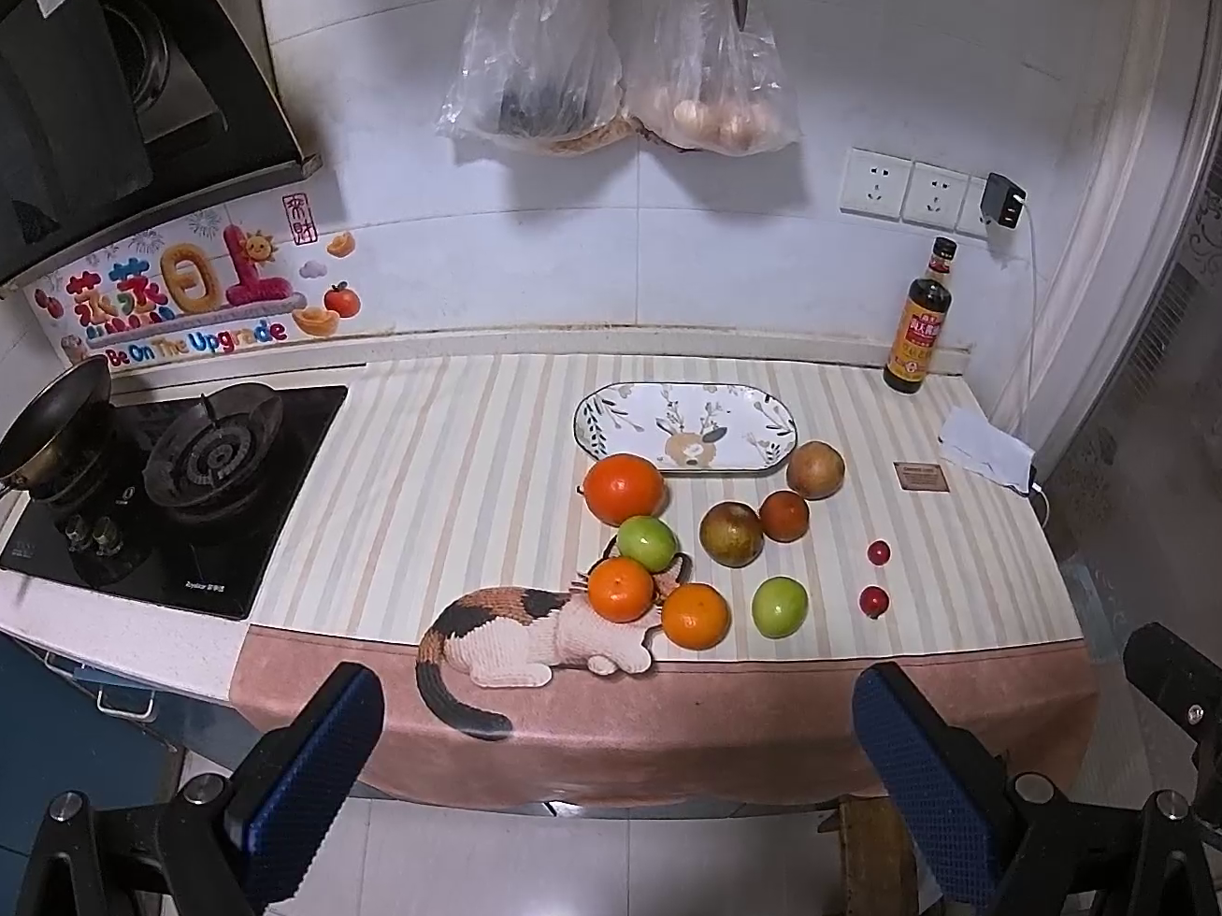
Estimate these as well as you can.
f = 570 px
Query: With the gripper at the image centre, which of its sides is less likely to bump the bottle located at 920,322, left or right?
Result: Left.
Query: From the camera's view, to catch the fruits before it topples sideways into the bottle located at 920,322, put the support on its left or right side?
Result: Right.
